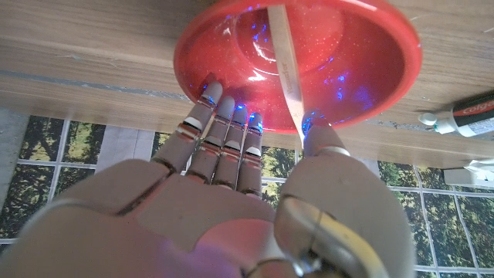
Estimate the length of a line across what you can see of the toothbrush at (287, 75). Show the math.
Physical size ≈ 1.5 cm
Opposite edges: (279, 77), (298, 73)
Size in pixels = √((298 − 279)² + (77 − 73)²) = 19 px
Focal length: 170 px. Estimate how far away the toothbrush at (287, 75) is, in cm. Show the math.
Distance = focal length × physical size / size in pixels = 170 × 1.5 / 19 = 13.4 cm
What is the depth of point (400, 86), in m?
0.10
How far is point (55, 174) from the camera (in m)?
0.51
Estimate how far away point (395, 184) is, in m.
0.53
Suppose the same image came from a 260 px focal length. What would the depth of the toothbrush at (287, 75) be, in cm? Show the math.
Distance = focal length × physical size / size in pixels = 260 × 1.5 / 19 = 20.5 cm
